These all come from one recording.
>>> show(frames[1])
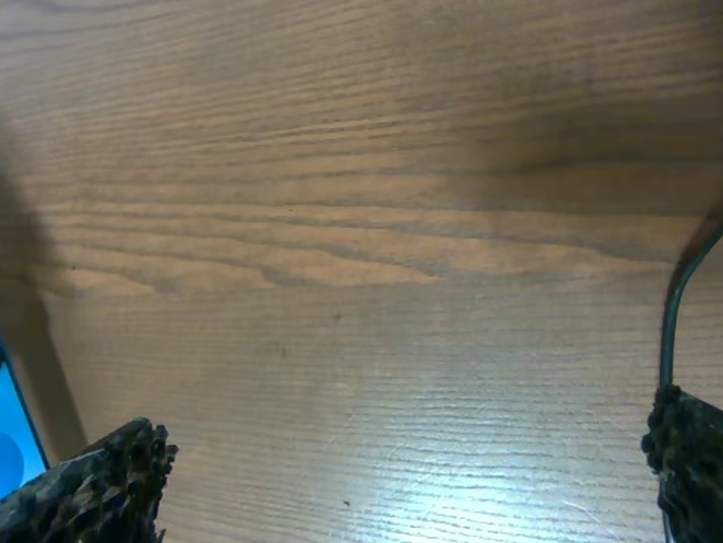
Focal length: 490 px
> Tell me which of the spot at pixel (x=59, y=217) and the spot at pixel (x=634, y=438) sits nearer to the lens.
spot at pixel (x=634, y=438)
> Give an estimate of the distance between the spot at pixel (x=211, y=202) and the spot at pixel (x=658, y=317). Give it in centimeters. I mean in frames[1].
24.8
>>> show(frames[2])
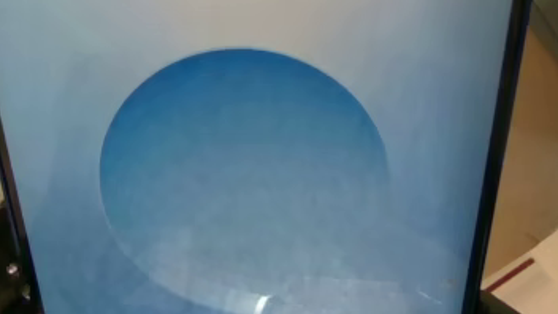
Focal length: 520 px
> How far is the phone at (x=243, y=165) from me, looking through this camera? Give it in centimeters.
7.9
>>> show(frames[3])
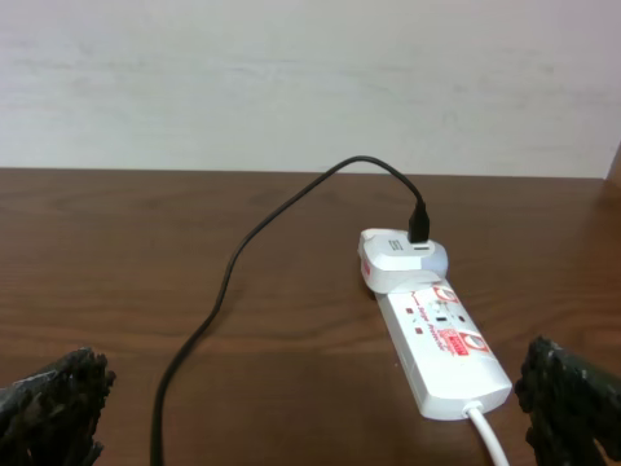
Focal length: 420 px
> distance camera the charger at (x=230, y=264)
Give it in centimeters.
39.4
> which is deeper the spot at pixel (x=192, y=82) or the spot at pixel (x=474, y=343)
spot at pixel (x=192, y=82)
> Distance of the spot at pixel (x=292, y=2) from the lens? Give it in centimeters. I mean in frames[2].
7.0
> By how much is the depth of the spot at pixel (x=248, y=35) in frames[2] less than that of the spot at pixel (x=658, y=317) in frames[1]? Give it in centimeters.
13.2
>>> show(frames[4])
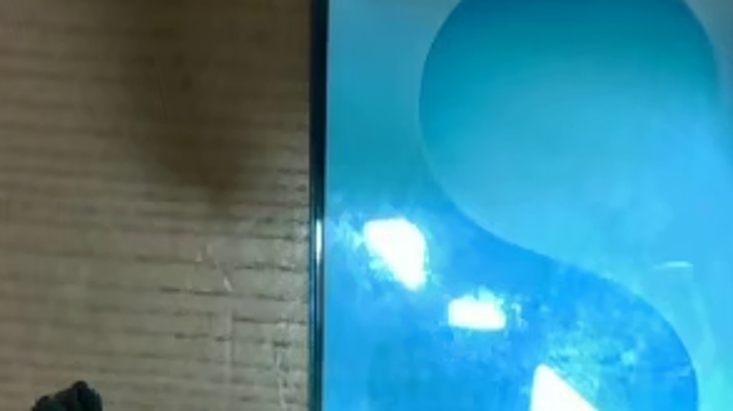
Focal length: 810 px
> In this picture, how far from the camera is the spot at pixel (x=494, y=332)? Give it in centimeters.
13.1
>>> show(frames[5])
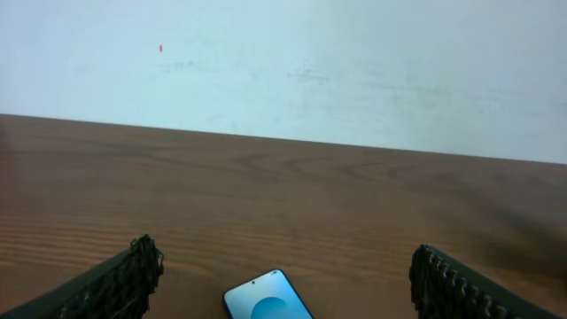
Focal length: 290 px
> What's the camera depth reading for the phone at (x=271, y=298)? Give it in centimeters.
31.2
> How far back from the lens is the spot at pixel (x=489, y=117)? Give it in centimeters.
63.2
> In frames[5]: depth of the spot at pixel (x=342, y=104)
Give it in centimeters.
60.3
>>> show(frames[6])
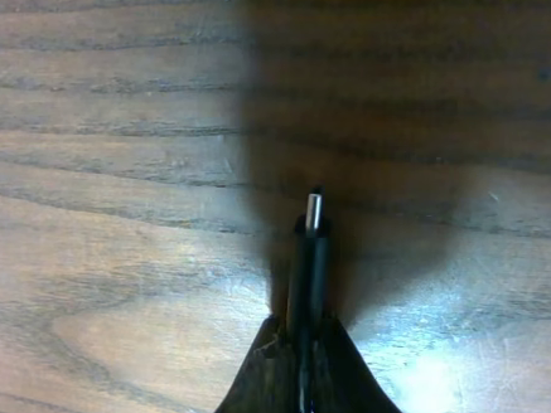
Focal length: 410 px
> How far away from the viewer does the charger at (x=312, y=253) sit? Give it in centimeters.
8.1
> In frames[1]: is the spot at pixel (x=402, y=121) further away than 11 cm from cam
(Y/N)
Y
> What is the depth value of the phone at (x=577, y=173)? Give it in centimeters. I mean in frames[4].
11.8
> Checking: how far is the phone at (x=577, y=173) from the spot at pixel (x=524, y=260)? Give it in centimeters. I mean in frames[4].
1.6
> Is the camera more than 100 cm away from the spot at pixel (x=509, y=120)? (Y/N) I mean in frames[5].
N
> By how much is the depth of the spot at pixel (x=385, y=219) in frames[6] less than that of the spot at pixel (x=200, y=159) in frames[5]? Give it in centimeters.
45.8
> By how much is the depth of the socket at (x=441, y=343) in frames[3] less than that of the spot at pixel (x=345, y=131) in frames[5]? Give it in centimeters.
33.4
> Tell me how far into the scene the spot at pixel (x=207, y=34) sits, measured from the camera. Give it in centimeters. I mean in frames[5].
53.2
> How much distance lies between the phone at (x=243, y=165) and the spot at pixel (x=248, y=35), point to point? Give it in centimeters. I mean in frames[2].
2.0
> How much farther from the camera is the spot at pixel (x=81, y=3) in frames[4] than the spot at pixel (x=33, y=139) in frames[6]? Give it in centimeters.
4.2
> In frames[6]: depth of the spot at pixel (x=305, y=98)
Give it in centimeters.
6.8
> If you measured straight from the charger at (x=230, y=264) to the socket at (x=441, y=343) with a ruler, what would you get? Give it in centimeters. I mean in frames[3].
19.9
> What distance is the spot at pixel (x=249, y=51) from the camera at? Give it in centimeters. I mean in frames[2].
7.2
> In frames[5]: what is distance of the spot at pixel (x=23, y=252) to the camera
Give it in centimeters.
33.4
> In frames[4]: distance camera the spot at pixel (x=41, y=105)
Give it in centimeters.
13.5
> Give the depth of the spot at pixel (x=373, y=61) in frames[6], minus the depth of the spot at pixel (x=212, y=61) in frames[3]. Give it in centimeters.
-46.8
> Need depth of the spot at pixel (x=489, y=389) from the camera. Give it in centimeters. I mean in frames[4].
13.5
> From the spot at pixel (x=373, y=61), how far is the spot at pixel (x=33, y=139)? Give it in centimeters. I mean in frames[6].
7.0
